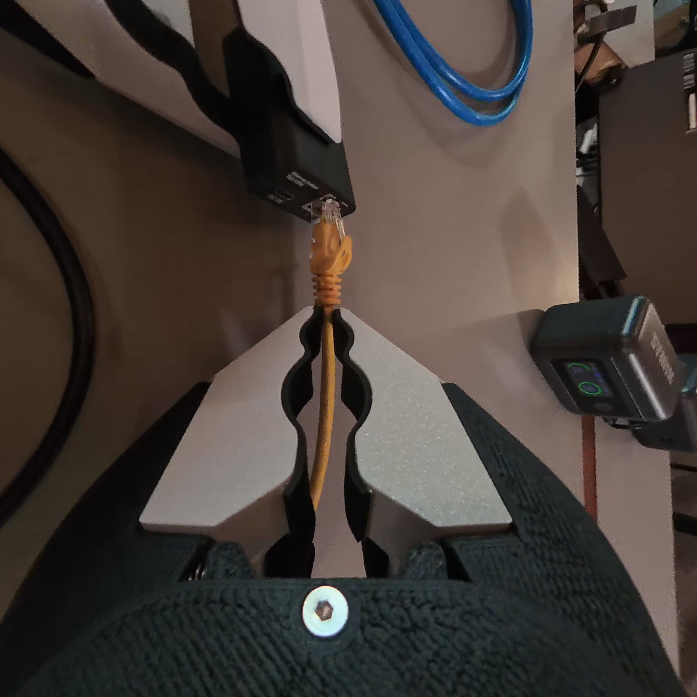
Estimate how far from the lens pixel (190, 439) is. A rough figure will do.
8 centimeters.
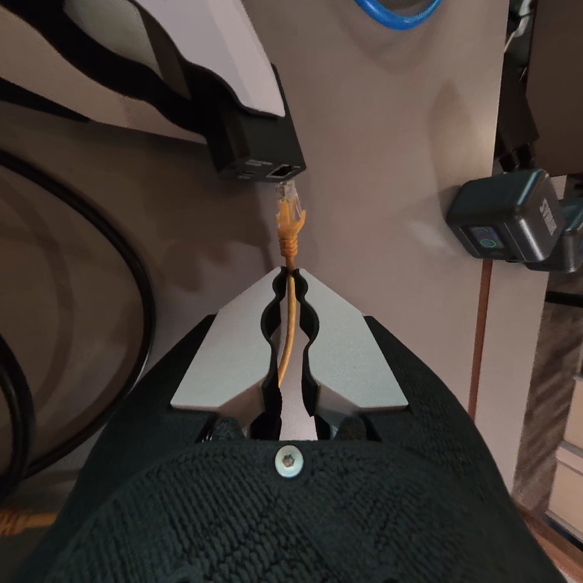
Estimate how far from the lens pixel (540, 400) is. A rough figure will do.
245 centimeters.
